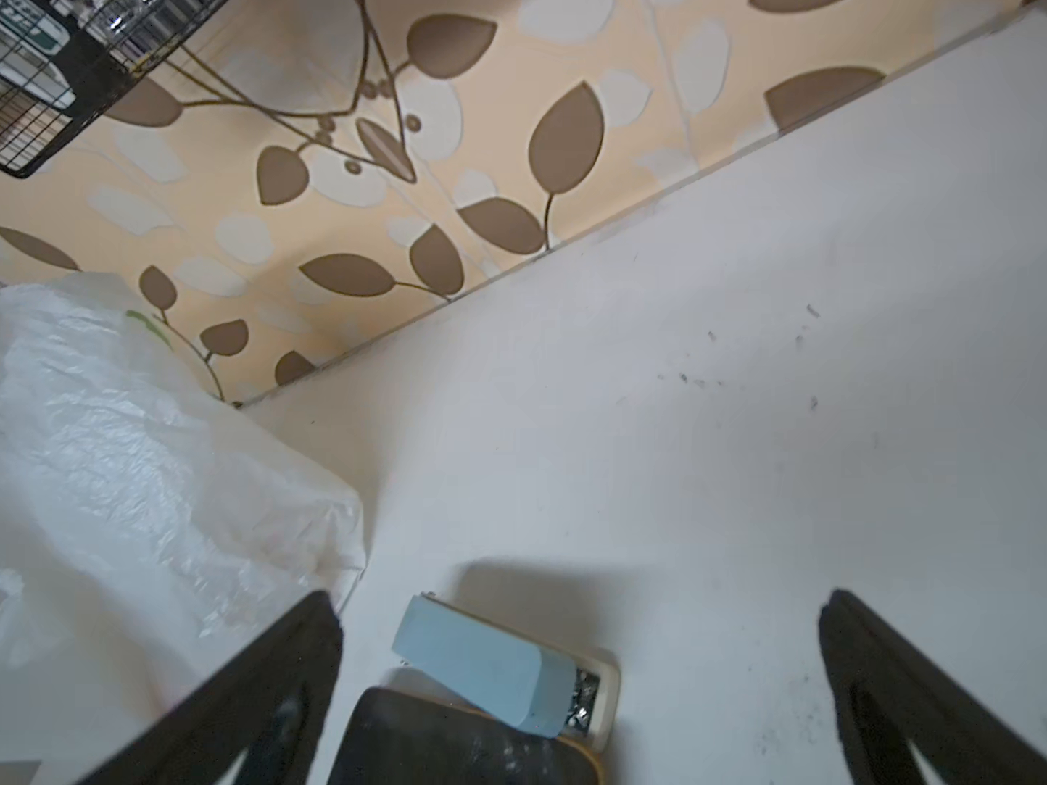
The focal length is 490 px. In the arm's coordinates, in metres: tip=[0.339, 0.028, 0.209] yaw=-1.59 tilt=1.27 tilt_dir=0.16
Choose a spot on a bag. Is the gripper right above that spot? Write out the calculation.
Bag: pixel (55, 484)
Going straight down, the gripper lands at: (794, 741)
Gap right in the picture ≈ -0.414 m
Gap up in the picture ≈ 0.139 m
Picture right, in the arm's axes = (cos(yaw), sin(yaw)) = (cos(-1.59), sin(-1.59)) = (-0.019, -1.000)
Picture up, in the arm's axes = (-sin(yaw), cos(yaw)) = (1.000, -0.019)
Move = gap right × picture right + gap up × picture up = -0.414 × (-0.019, -1.000) + 0.139 × (1.000, -0.019) = (0.147, 0.411) m
Target = tip + move = (0.339, 0.028) + (0.147, 0.411) = (0.486, 0.439) m
Distance to move = √(0.147² + 0.411²) = 0.436 m
Lined up (within 0.02 m)? 0.436 ≥ 0.02, so no
